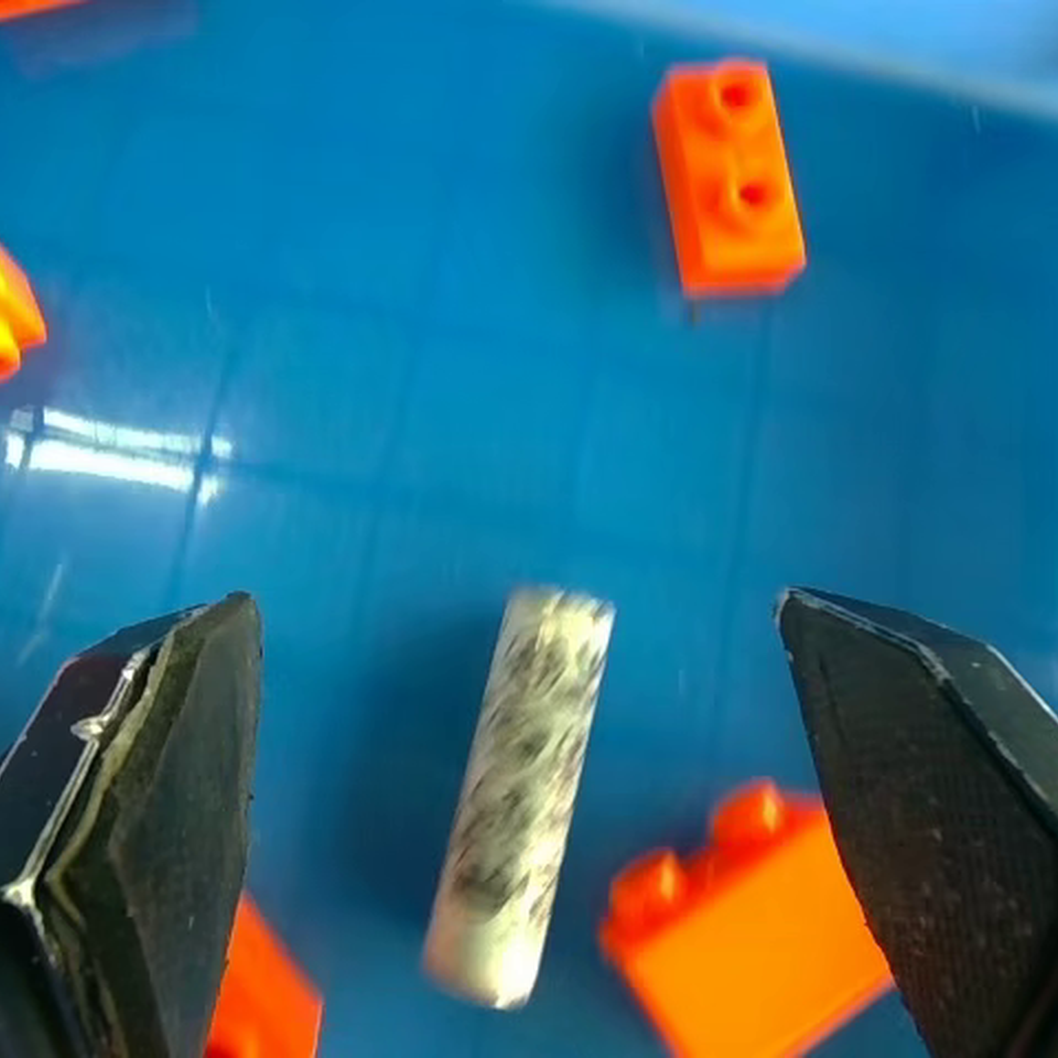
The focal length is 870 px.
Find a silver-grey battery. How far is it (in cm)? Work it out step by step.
Position in the image: (488, 926)
Opposite edges: (471, 999), (565, 593)
Size in pixels = √((565 − 471)² + (999 − 593)²) = 417 px
Physical size ≈ 4.7 cm
Distance from the camera = focal length × physical size / size in pixels = 870 × 4.7 / 417 = 9.8 cm
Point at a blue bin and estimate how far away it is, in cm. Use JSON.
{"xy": [375, 373], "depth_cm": 12.9}
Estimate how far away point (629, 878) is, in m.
0.108
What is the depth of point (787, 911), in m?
0.098
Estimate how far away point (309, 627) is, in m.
0.119
